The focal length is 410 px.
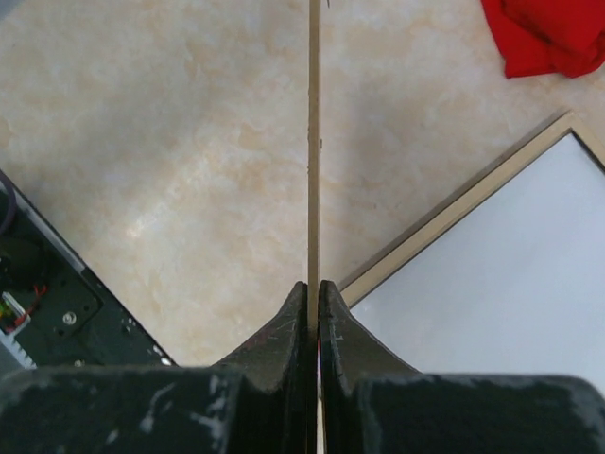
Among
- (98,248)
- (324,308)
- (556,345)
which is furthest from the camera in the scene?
(98,248)

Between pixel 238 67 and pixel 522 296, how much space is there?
426 millimetres

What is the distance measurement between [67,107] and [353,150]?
1.148ft

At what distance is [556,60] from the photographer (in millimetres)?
429

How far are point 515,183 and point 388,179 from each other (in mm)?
148

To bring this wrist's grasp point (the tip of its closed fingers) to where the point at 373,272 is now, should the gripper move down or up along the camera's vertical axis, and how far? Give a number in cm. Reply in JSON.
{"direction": "down", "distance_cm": 3.0}

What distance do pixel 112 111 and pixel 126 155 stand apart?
0.057 metres

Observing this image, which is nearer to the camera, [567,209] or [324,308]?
[324,308]

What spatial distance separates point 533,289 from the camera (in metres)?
0.448

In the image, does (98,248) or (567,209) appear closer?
(567,209)

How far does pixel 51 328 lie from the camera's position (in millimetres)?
486

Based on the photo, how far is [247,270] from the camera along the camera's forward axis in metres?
0.479

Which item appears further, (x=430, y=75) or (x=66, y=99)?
(x=66, y=99)

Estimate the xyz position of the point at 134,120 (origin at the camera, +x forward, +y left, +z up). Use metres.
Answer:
(0.502, 0.200, 0.128)

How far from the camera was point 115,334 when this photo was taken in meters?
0.486

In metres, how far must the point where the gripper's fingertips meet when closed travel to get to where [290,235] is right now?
0.329

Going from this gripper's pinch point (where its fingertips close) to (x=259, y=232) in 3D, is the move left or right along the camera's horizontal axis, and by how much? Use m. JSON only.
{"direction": "left", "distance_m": 0.055}

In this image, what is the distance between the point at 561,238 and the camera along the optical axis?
0.448 metres

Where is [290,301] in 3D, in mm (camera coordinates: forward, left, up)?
(118, 3, -21)

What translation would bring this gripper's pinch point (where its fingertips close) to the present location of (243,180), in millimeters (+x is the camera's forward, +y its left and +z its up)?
(337, 74, 76)

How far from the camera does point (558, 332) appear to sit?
443 millimetres

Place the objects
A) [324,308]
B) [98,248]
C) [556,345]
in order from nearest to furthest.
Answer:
[324,308] < [556,345] < [98,248]

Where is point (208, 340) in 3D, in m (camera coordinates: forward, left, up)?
(0.478, 0.108, -0.132)

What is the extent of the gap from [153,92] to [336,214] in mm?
264

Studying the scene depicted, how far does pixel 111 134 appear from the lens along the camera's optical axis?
1.651 feet

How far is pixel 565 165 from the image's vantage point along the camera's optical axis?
0.452 metres

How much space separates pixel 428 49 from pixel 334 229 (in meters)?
0.241
